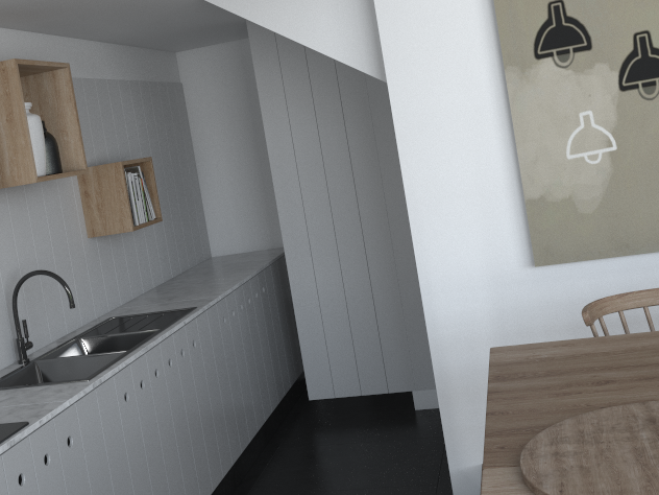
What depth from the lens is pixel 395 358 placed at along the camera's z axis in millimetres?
5206

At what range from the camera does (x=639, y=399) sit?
218 centimetres

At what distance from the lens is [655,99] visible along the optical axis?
3.55 metres

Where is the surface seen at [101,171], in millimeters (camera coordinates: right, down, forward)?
(-1106, -365, 4391)

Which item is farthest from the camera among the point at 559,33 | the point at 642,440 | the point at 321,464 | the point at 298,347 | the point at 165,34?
the point at 298,347

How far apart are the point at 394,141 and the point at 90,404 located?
8.19ft

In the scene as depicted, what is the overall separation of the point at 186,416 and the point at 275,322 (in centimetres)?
160

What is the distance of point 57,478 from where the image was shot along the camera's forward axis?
9.32 ft

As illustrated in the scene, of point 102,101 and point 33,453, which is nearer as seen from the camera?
point 33,453

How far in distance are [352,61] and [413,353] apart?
6.17ft

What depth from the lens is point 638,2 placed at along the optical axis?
351 cm

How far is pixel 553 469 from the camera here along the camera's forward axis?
181 centimetres

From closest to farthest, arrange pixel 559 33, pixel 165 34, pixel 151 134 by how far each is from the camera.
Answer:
pixel 559 33 < pixel 165 34 < pixel 151 134

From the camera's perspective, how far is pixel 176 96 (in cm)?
594

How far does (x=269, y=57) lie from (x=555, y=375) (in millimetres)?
3100

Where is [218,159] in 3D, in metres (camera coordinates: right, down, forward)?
(-0.75, -0.59, 6.11)

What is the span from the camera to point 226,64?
6005mm

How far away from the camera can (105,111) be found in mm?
4835

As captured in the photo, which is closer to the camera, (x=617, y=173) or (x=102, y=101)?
(x=617, y=173)

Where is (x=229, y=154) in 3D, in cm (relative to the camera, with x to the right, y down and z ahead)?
(-67, -62, 610)

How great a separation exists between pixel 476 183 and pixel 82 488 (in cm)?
190

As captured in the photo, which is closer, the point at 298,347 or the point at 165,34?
the point at 165,34

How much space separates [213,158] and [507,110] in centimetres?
283
